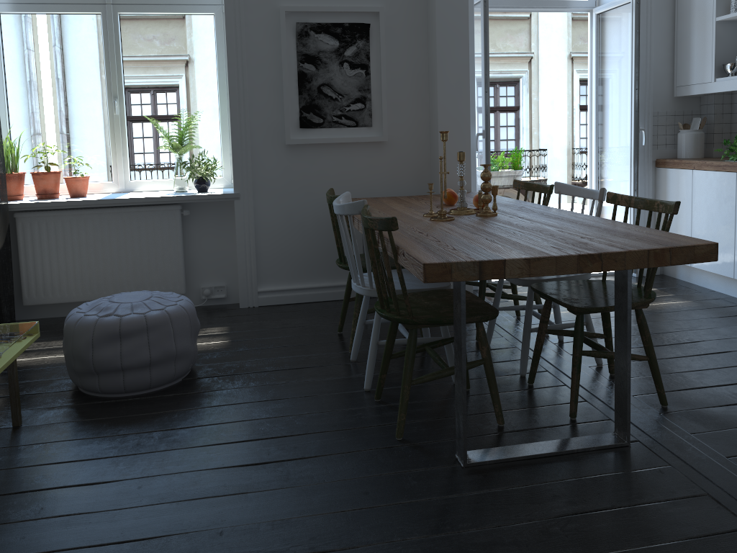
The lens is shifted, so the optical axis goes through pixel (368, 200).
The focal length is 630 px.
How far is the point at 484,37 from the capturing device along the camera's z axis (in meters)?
4.28

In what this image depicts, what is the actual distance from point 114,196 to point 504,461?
305 cm

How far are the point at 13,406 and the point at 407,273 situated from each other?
175 cm

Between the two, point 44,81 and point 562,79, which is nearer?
point 44,81

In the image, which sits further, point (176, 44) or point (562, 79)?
point (562, 79)

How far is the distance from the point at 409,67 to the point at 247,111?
44.3 inches

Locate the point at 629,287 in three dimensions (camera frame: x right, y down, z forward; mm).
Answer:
(889, 296, 2160)

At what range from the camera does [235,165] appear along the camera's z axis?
13.5ft

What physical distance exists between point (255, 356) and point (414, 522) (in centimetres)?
162

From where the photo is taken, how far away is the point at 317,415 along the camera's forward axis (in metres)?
2.54

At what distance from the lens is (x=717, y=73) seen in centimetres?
427

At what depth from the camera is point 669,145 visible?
186 inches

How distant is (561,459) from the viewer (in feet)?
7.02

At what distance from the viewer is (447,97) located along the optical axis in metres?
4.17

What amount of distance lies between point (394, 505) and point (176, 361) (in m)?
1.37

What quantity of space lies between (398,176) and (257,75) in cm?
116

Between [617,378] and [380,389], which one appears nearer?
[617,378]

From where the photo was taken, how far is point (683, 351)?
3.14m

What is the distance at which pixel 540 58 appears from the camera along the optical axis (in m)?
13.2

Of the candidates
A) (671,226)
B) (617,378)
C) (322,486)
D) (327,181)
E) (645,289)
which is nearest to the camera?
(322,486)

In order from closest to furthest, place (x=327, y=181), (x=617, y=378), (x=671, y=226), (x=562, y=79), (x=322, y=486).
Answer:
(x=322, y=486)
(x=617, y=378)
(x=327, y=181)
(x=671, y=226)
(x=562, y=79)

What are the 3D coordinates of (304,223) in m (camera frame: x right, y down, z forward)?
(-0.43, 0.15, 4.27)

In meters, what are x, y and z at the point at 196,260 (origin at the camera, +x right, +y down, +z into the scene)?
(-1.16, 0.40, 4.27)
